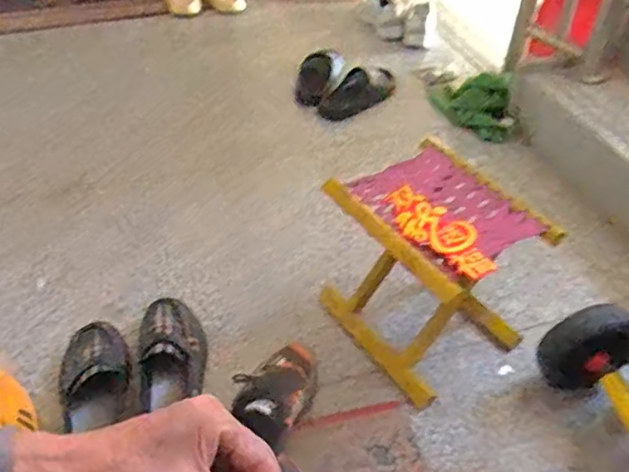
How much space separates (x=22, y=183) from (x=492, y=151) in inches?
41.35

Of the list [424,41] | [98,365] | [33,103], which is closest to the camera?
[98,365]

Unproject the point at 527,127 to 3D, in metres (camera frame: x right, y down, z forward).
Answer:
(0.494, -0.252, 1.390)

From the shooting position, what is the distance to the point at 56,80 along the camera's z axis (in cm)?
152.1

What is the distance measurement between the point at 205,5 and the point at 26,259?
106.8 cm

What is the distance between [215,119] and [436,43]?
0.703 m

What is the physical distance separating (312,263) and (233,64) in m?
0.829

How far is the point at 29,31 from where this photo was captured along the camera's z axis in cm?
179.7

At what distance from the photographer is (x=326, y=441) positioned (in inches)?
33.99

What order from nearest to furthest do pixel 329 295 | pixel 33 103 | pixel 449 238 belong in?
pixel 449 238, pixel 329 295, pixel 33 103

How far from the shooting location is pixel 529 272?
111.8cm

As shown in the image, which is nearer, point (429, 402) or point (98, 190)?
point (429, 402)

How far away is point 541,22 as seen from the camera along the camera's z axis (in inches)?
54.67

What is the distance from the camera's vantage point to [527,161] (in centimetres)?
136.8

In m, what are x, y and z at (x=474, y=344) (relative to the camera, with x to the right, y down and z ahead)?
(0.269, 0.182, 1.006)

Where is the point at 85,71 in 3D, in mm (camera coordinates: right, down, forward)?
(-583, -417, 1545)

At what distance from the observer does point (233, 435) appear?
0.341 m

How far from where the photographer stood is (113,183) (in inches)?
50.97

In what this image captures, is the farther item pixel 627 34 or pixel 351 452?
pixel 627 34

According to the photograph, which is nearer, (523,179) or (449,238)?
(449,238)

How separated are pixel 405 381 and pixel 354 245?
1.028ft

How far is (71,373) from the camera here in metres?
0.897

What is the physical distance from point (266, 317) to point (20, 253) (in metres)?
0.493
